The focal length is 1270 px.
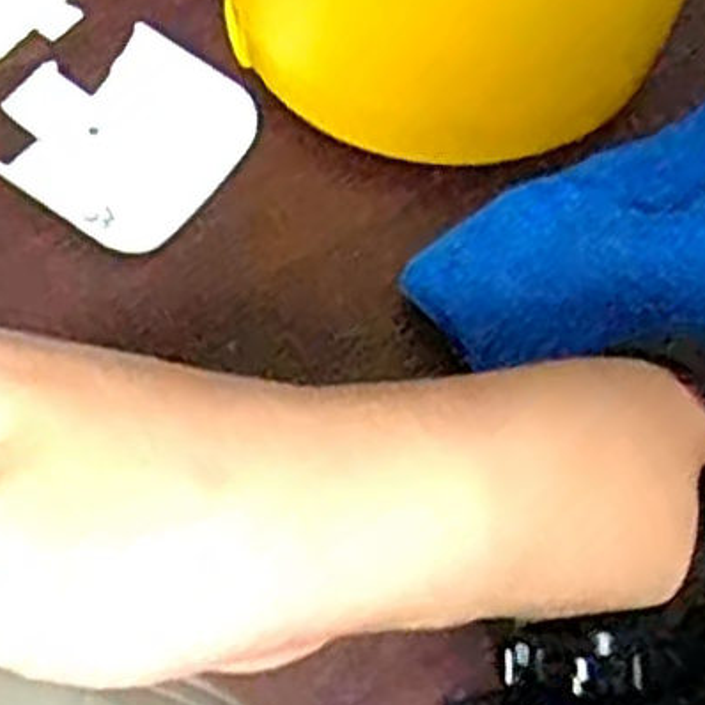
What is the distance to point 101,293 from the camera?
0.41 metres

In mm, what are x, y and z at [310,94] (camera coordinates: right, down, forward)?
(-14, -88, 430)

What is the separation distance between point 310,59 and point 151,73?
2.34 inches

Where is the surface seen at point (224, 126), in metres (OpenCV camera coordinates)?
(-0.044, -0.078, 0.431)

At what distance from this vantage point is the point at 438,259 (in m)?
0.40

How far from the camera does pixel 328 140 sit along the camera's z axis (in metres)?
0.44

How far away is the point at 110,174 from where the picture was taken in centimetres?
42.0

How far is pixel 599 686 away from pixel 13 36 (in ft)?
1.06

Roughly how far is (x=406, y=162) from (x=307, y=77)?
0.04 meters

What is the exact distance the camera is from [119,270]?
1.350 feet

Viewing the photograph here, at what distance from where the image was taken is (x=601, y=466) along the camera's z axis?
0.23 metres

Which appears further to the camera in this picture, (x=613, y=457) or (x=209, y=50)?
(x=209, y=50)

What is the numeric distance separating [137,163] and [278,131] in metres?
0.05

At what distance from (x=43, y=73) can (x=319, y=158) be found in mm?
103

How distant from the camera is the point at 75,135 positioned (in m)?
0.43

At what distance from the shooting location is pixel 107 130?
17.03 inches

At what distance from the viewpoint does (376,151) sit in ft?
1.42

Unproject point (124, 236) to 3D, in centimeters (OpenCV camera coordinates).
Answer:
(-7.4, -3.8, 40.8)

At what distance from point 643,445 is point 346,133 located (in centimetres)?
23.1
